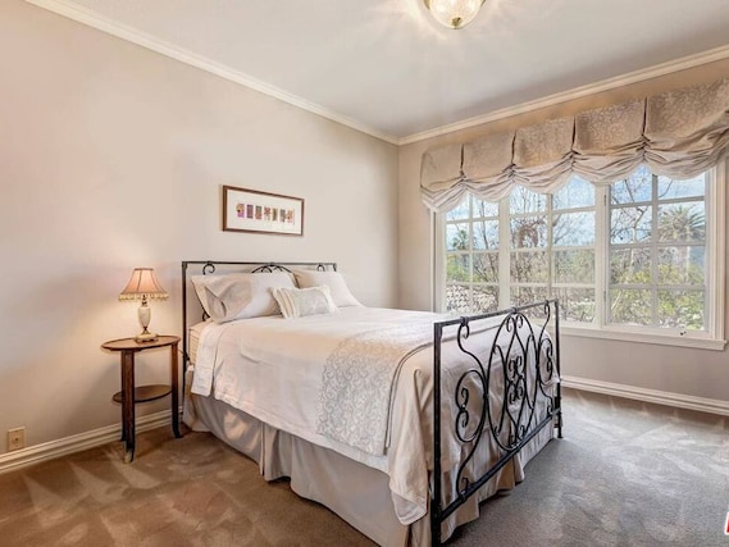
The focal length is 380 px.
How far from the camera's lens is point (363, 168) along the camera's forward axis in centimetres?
442

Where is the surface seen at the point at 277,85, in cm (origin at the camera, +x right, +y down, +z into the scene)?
(-77, -167, 345)

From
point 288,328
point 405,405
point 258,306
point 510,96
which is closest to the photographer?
point 405,405

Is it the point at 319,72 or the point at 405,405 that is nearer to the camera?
the point at 405,405

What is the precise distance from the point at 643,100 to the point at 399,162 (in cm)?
260

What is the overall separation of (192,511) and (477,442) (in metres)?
1.36

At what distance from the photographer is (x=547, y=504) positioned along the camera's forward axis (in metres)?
1.81

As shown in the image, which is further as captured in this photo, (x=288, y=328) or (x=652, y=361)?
(x=652, y=361)

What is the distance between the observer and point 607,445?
2384 mm

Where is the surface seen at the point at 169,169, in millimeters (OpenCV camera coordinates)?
(-1434, -766, 2889)

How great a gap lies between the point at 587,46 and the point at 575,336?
2.42 m

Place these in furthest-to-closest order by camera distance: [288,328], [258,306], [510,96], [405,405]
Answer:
[510,96]
[258,306]
[288,328]
[405,405]

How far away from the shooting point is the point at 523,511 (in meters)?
1.75

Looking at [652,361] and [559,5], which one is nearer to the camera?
[559,5]

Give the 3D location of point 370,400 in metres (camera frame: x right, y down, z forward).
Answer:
(0.03, 0.52, 1.57)

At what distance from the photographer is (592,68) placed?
3123mm

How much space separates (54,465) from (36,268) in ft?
3.77

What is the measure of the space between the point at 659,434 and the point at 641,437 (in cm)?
15

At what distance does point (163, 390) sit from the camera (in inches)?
103

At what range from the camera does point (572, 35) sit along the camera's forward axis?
2.66 meters

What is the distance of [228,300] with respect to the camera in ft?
8.94

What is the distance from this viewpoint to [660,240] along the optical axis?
3.16 m

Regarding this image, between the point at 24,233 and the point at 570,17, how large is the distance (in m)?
3.62
